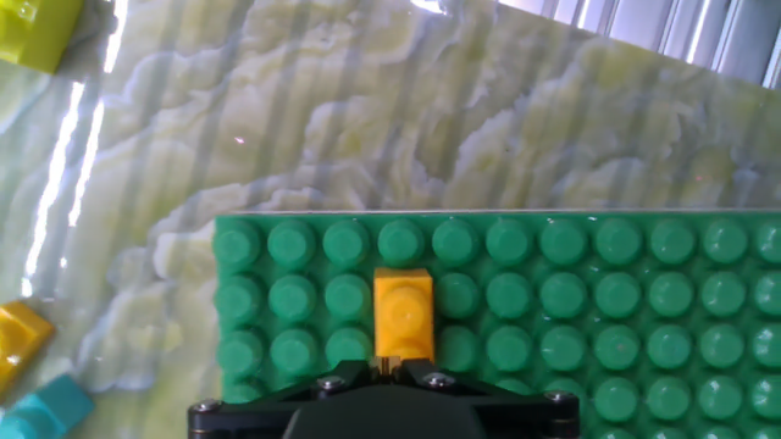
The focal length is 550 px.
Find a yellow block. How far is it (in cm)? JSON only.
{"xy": [403, 285], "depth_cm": 29.6}
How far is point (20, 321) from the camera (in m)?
0.361
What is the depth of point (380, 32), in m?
0.371
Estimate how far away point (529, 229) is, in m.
0.320
